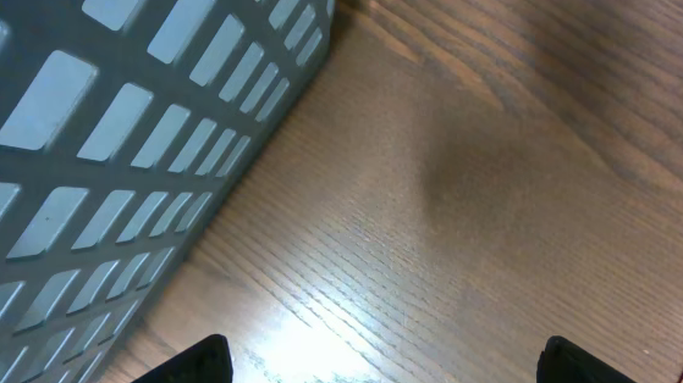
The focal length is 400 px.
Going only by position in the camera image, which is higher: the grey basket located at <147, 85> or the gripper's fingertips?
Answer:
the grey basket located at <147, 85>
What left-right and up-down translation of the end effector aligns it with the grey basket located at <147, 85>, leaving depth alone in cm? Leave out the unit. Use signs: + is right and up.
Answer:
-7.0, +5.6
